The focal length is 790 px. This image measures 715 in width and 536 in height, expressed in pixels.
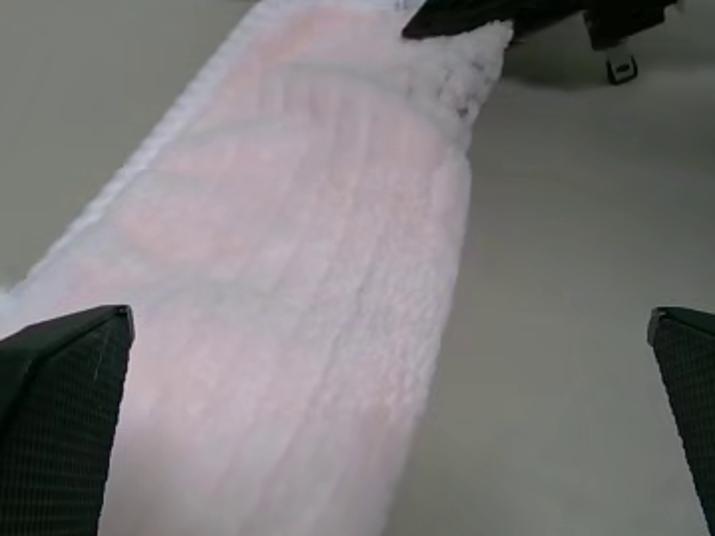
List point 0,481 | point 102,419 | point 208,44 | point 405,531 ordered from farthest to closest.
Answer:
point 208,44, point 405,531, point 102,419, point 0,481

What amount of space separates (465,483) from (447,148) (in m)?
0.126

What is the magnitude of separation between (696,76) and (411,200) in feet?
0.531

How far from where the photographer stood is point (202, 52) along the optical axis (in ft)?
1.158

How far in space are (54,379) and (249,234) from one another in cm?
15.2

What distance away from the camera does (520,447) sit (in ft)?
0.605

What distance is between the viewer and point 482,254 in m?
0.240

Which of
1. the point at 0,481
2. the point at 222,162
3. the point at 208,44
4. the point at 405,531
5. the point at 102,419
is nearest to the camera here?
the point at 0,481

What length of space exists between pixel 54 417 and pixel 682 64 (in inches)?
12.94

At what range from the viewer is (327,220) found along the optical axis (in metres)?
0.232

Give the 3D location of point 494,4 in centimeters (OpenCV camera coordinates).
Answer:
(5.4, -10.4, 31.2)

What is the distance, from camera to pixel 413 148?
26.1 cm

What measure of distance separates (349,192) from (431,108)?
6.0 centimetres

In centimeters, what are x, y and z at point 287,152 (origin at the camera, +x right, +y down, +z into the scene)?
(-2.3, -3.8, 25.7)

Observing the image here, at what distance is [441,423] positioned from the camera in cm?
19.0

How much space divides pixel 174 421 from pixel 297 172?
103 mm

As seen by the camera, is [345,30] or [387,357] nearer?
[387,357]

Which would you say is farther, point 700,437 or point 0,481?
point 700,437

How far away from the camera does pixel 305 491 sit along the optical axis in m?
0.164

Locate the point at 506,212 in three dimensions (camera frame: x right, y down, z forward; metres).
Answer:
(0.048, -0.018, 0.257)

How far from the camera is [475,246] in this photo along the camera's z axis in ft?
0.795

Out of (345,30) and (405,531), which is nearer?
(405,531)

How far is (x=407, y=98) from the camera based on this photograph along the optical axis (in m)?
0.283
